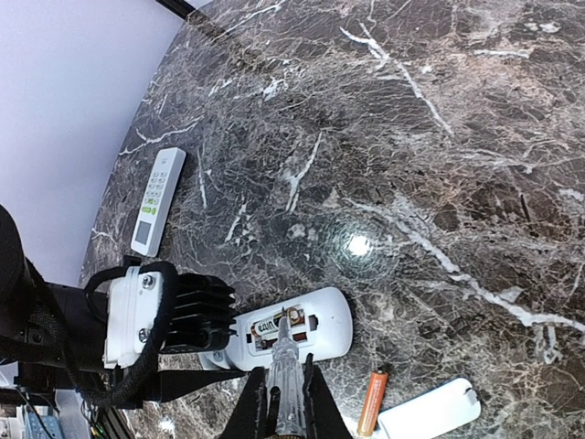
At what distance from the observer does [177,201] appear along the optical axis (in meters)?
0.358

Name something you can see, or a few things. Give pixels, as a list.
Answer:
- clear-handled screwdriver (286, 365)

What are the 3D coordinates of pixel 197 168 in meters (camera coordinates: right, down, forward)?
(-0.099, -0.059, 0.348)

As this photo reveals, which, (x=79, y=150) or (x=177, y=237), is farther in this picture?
(x=79, y=150)

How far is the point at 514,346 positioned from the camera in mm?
127

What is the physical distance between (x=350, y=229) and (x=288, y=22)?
10.66 inches

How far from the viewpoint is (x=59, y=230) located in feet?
1.714

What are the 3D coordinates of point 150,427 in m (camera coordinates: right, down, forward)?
(-0.160, 0.248, 0.294)

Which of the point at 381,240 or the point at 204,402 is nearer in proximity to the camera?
the point at 381,240

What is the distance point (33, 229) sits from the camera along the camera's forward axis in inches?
19.05

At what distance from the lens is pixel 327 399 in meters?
0.072

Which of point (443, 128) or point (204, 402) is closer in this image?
point (443, 128)

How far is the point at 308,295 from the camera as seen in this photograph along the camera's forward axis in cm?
19.6

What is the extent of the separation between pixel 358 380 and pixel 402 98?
0.651 ft

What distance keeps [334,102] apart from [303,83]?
48mm

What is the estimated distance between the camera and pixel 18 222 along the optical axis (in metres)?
0.460

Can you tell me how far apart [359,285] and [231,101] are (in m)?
0.259

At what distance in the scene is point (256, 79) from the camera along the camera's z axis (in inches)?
12.89
